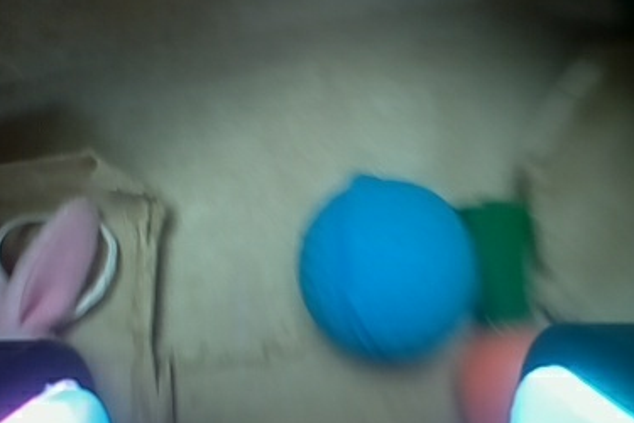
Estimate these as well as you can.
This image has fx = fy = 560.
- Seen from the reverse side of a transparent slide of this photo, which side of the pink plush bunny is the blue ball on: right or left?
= left
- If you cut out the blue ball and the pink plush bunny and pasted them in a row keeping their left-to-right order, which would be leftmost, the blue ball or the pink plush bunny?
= the pink plush bunny
